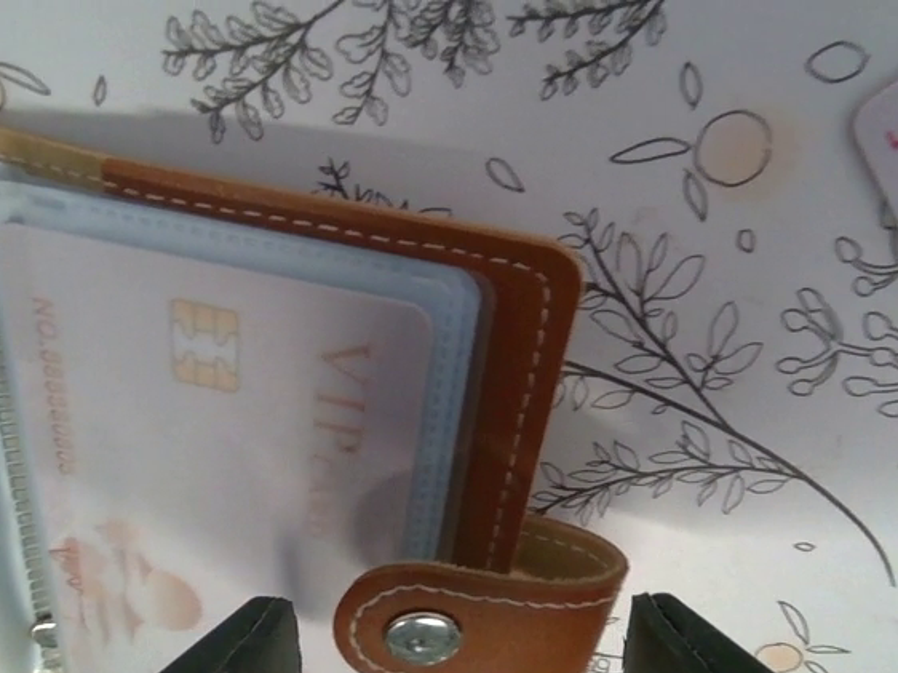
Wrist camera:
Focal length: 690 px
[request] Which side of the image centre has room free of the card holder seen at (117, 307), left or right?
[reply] right
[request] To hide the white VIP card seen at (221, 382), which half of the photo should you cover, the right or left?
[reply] left
